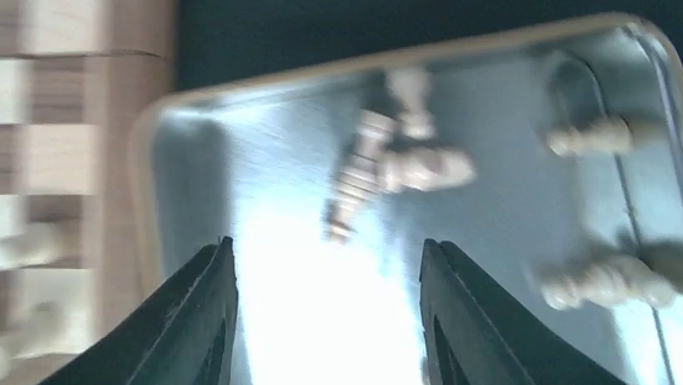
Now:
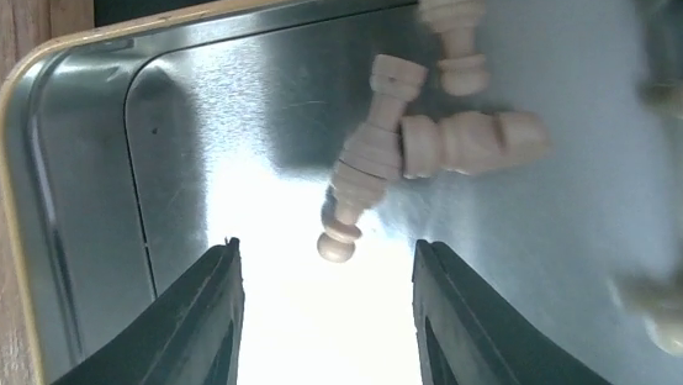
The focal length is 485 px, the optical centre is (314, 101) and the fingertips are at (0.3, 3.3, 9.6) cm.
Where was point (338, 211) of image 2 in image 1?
[335, 214]
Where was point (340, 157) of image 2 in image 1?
[338, 178]
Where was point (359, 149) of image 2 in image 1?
[351, 172]
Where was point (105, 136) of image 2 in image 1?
[186, 163]
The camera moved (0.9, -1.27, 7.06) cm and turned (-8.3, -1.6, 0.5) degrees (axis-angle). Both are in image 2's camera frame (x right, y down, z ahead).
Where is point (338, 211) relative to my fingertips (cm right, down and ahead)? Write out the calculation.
Same point in image 1: (335, 214)
Lens distortion: small
Without the rotation = (335, 214) rotated by (8.3, 1.6, -0.5) degrees = (349, 142)
Disparity in y = 142 - 211 = -69 px
Pixels from centre = 142 - 101 = 41 px
Depth = (focal length * move down - pixels from centre * move ahead) / disparity = (485 * (-1.27) - 41 * 7.06) / (-69) = (-615.95 - 289.46) / (-69) = -905.41 / (-69) = 13.1 cm
Right of the camera = (x - centre x) * depth / focal length = (338 - 314) * 13.1 / 485 = 0.6 cm
Down from the camera = (y - centre y) * depth / focal length = (211 - 101) * 13.1 / 485 = 3.0 cm
From the fingertips = (right, down, depth) - fingertips = (0.6, 3.0, 13.1) - (0.3, 3.3, 9.6) = (0.3, -0.3, 3.5) cm
If I closed now, would that point be between the fingertips? no
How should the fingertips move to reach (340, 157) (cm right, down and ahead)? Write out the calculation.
Same point in image 1: (338, 178)
Lens distortion: small
Without the rotation = (338, 178) rotated by (8.3, 1.6, -0.5) degrees = (352, 107)
Disparity in y = 107 - 157 = -50 px
Pixels from centre = 107 - 101 = 6 px
Depth = (focal length * move down - pixels from centre * move ahead) / disparity = (485 * (-1.27) - 6 * 7.06) / (-50) = (-615.95 - 42.36) / (-50) = -658.31 / (-50) = 13.2 cm
Right of the camera = (x - centre x) * depth / focal length = (340 - 314) * 13.2 / 485 = 0.7 cm
Down from the camera = (y - centre y) * depth / focal length = (157 - 101) * 13.2 / 485 = 1.5 cm
From the fingertips = (right, down, depth) - fingertips = (0.7, 1.5, 13.2) - (0.3, 3.3, 9.6) = (0.4, -1.8, 3.6) cm
If I closed now, would that point be between the fingertips? no
